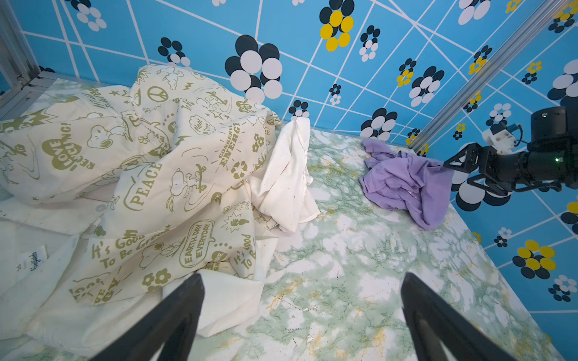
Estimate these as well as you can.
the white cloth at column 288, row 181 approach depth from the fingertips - 29.2 cm
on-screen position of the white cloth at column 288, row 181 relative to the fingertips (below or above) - above
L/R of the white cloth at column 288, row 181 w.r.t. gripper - left
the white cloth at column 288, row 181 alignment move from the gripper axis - left 2.0 cm / down 11.6 cm
